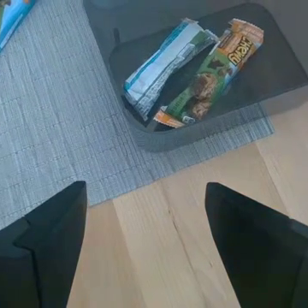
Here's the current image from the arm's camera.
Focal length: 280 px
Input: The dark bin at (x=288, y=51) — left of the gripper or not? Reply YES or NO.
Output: NO
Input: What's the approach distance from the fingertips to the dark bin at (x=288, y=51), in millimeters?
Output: Looks like 191 millimeters.
